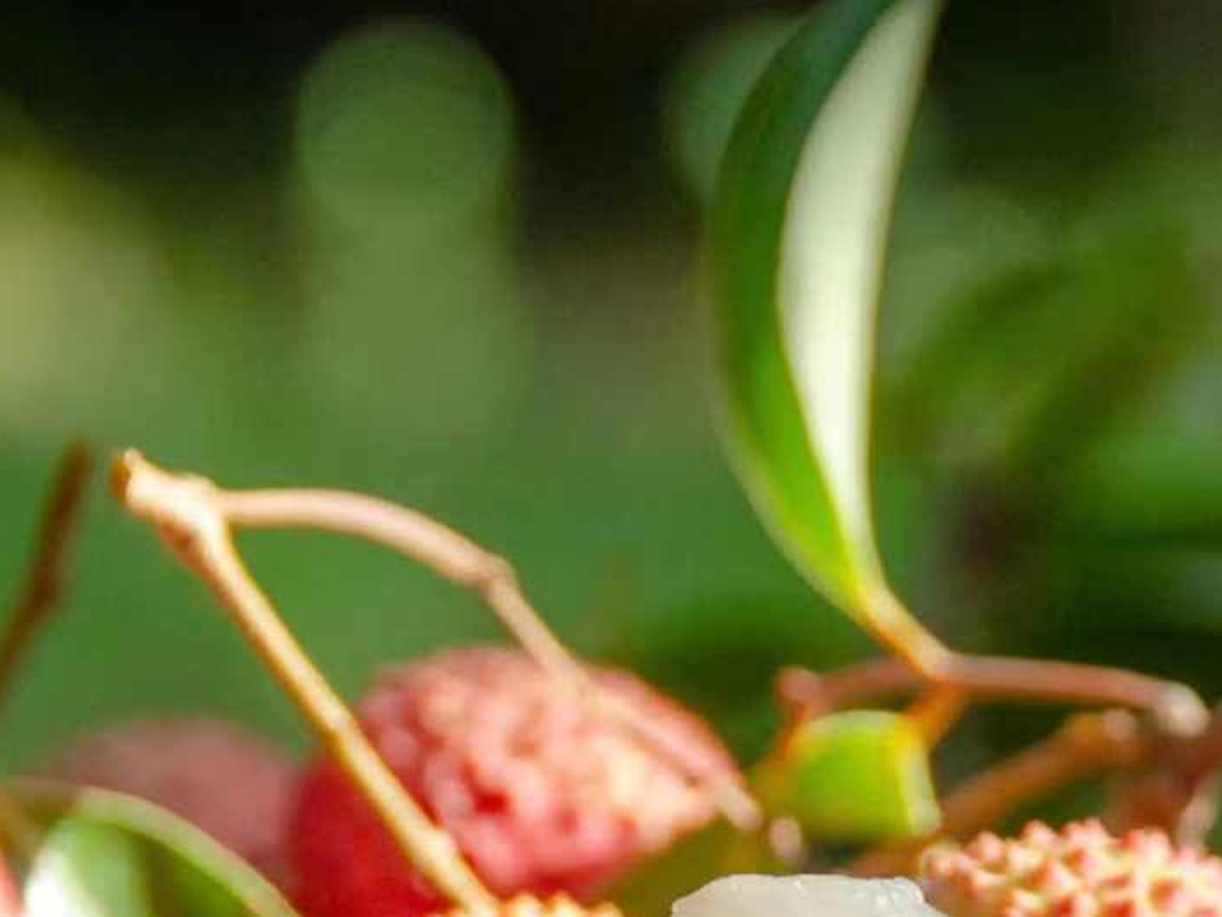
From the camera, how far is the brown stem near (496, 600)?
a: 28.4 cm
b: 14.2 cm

a

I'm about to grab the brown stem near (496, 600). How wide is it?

0.3 cm.

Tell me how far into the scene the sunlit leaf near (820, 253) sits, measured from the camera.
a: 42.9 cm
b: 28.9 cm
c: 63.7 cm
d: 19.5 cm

b

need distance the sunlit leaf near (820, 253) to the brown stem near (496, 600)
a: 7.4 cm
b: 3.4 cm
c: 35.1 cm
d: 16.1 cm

b

